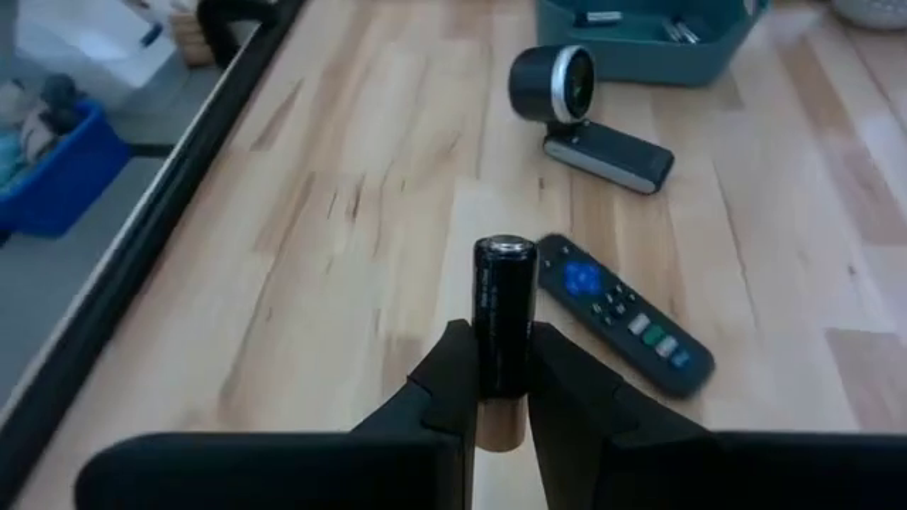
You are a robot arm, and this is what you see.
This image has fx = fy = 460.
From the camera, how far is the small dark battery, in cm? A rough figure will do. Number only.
9
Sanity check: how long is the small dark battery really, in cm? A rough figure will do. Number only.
4
